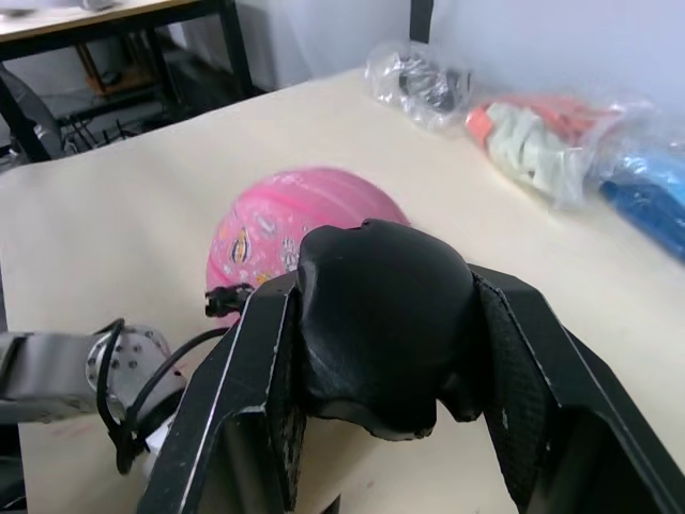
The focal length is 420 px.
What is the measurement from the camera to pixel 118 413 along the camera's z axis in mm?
290

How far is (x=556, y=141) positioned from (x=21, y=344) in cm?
61.5

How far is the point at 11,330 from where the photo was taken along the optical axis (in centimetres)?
43.7

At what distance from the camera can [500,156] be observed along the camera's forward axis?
0.580 metres

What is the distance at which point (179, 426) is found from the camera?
0.185 feet

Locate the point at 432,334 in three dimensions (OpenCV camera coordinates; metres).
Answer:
(0.015, 0.014, 0.071)

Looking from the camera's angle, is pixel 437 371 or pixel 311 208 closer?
pixel 437 371

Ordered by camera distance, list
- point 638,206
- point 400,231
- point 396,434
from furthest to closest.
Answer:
point 638,206 > point 400,231 > point 396,434

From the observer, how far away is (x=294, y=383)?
0.226ft

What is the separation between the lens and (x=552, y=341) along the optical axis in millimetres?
63

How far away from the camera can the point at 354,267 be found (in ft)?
0.249

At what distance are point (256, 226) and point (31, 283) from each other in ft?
1.208

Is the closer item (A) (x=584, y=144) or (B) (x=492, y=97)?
(A) (x=584, y=144)

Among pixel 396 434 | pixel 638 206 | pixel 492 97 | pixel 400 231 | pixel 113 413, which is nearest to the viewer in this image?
pixel 396 434

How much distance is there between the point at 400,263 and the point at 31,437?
1.376 feet

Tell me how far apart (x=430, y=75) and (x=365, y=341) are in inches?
28.68

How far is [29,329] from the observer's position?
17.21 inches

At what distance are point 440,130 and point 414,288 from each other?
26.22 inches

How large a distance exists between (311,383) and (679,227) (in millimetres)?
547

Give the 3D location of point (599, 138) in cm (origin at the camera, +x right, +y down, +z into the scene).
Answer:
(33.2, -14.6, 53.1)

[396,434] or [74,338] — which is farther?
[74,338]

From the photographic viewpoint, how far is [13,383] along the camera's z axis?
29.2 centimetres

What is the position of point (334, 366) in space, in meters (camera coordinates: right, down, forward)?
(-0.001, 0.018, 0.066)
